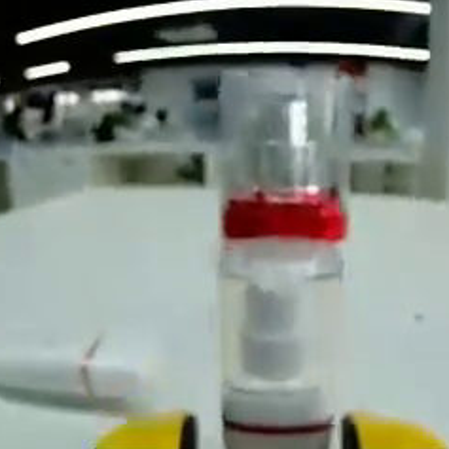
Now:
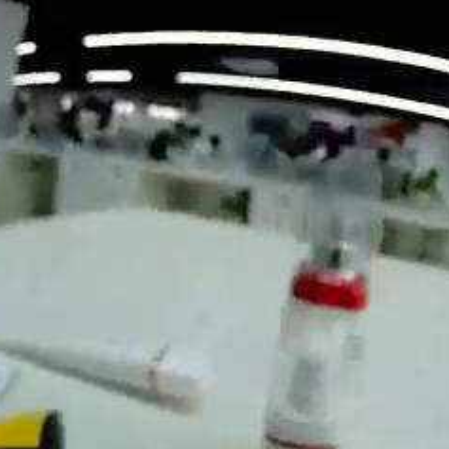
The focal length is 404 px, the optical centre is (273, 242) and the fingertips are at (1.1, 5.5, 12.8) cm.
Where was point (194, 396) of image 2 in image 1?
[135, 393]
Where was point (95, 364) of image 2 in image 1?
[19, 374]
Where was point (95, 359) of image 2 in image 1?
[18, 367]
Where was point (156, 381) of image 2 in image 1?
[90, 382]
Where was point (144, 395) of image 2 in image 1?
[78, 402]
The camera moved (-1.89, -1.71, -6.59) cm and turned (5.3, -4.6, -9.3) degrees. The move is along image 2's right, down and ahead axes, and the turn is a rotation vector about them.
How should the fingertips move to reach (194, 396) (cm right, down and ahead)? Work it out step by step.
Match in image 1: (135, 393)
Lens distortion: too large to triangulate
Estimated depth ≈ 27.0 cm
Right of the camera ≈ -5.6 cm
Down from the camera ≈ 11.1 cm
From the fingertips = (right, down, depth) - fingertips = (-5.6, 11.1, 27.0) - (1.1, 5.5, 12.8) = (-6.7, 5.6, 14.2) cm
If I closed now, would that point be between the fingertips? no
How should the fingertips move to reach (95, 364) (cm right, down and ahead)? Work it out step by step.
Match in image 1: (19, 374)
Lens distortion: too large to triangulate
Estimated depth ≈ 27.3 cm
Right of the camera ≈ -13.4 cm
Down from the camera ≈ 9.2 cm
From the fingertips = (right, down, depth) - fingertips = (-13.4, 9.2, 27.3) - (1.1, 5.5, 12.8) = (-14.5, 3.7, 14.5) cm
If I closed now, would that point be between the fingertips? no
